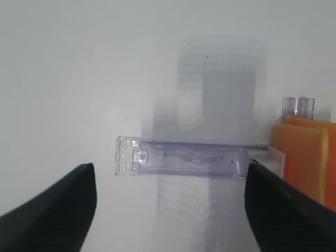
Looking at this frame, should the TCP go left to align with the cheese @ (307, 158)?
no
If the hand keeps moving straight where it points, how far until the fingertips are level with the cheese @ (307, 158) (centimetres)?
Approx. 5.8 centimetres.
